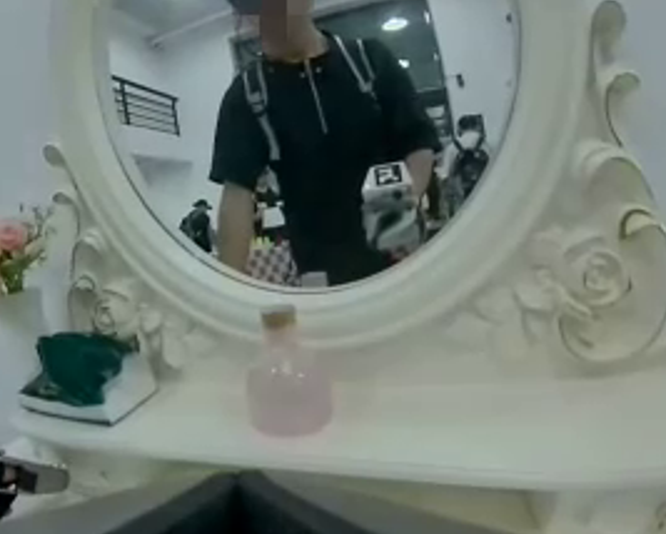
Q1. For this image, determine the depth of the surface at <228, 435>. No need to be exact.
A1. 31 cm

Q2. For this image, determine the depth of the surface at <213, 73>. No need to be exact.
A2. 37 cm

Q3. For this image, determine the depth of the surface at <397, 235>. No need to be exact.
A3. 38 cm

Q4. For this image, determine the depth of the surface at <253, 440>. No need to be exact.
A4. 30 cm

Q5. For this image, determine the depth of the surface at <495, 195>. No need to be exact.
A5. 33 cm

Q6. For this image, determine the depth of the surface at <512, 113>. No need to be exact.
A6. 33 cm

